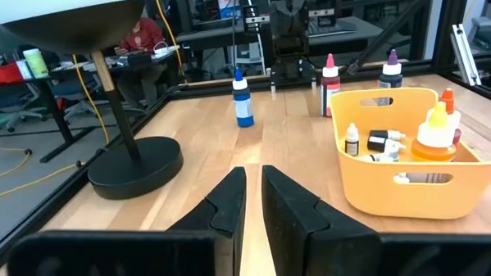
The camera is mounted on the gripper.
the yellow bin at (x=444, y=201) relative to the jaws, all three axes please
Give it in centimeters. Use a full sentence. My fingers reach the yellow bin at (x=444, y=201) once I move 20.3 centimetres right, 10.0 centimetres down and 12.7 centimetres forward.
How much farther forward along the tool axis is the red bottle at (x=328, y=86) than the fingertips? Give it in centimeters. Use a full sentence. The axial distance from the jaws to the red bottle at (x=328, y=86) is 40.3 centimetres.
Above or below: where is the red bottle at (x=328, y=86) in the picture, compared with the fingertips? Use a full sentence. The red bottle at (x=328, y=86) appears above the fingertips in the picture.
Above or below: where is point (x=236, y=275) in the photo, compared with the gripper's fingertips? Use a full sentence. In the photo, point (x=236, y=275) is below the gripper's fingertips.
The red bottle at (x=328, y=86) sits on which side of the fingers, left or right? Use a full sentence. With the gripper as reference, the red bottle at (x=328, y=86) sits to the right.
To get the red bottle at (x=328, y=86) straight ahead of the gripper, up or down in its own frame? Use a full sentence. In the end effector's frame, pointing straight at the red bottle at (x=328, y=86) requires the gripper to move down.
